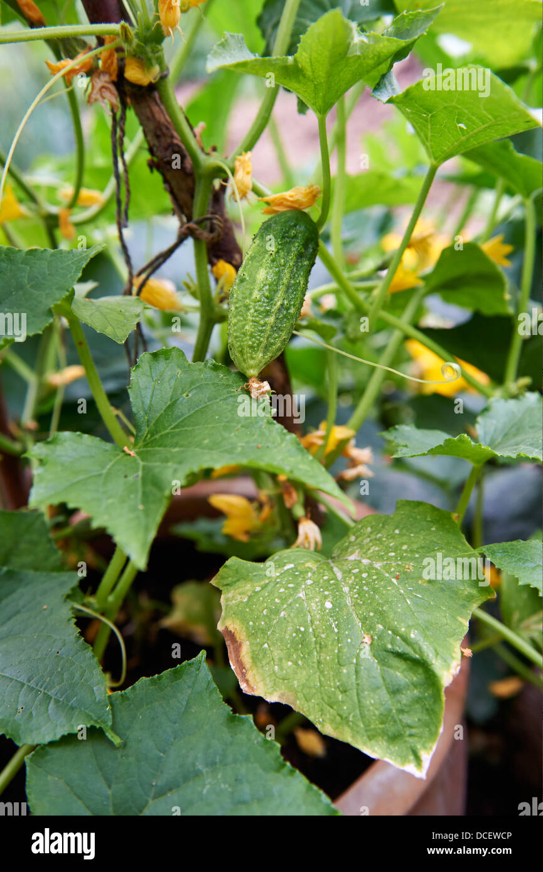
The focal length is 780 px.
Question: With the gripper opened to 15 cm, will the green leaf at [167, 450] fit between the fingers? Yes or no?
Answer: yes

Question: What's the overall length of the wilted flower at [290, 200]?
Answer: 3.3 cm

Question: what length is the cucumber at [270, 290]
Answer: 9.0 cm

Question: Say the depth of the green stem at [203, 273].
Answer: 45.4 cm

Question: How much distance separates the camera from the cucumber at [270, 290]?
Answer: 40.4 cm

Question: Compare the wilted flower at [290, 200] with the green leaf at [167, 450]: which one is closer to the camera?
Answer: the green leaf

